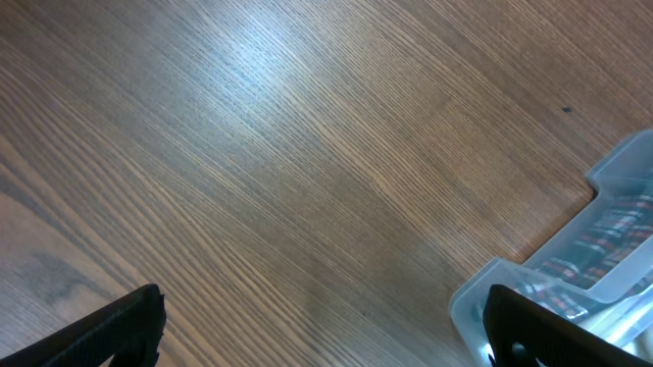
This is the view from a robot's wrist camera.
sensor-to-pixel (x=277, y=42) distance: 10.9 inches
pixel (x=500, y=281) ↔ pixel (x=349, y=120) distance: 7.7 inches
measured depth of pixel (x=500, y=281): 11.5 inches
camera-to-pixel (x=341, y=179) distance: 11.3 inches
sensor-to-pixel (x=39, y=59) distance: 10.9 inches
pixel (x=286, y=317) depth estimate: 11.7 inches
